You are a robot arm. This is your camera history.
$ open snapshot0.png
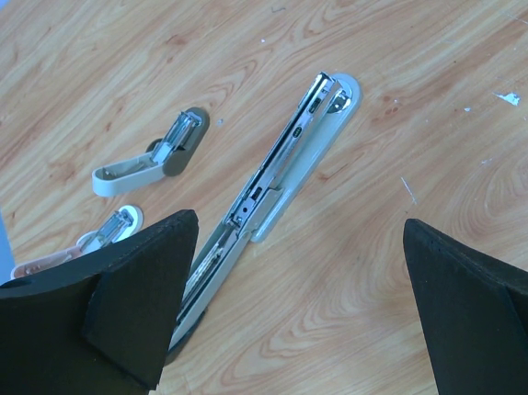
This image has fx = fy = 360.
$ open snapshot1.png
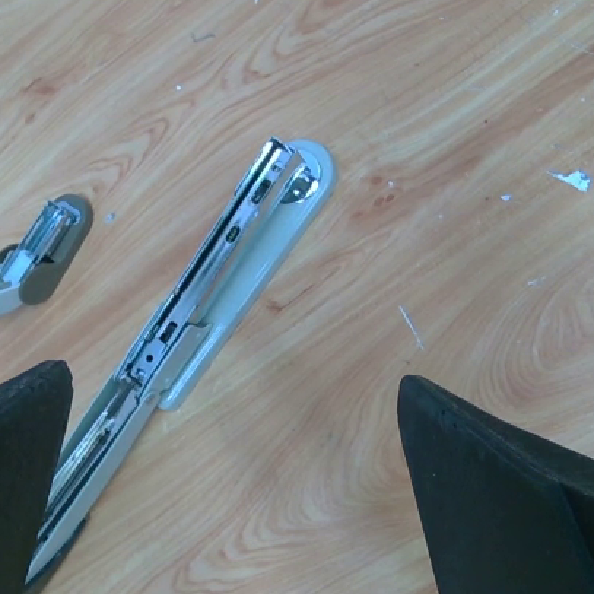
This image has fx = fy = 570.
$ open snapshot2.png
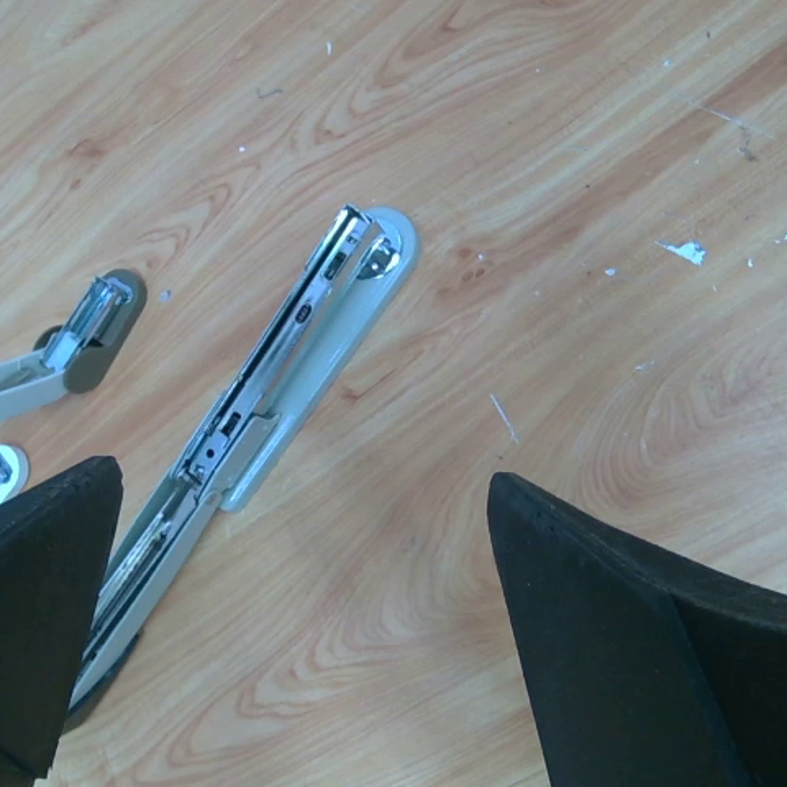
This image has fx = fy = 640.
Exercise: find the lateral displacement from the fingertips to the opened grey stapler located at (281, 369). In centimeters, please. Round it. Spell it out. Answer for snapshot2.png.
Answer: Left one centimetre.
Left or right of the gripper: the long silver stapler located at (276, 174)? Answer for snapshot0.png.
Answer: Left.
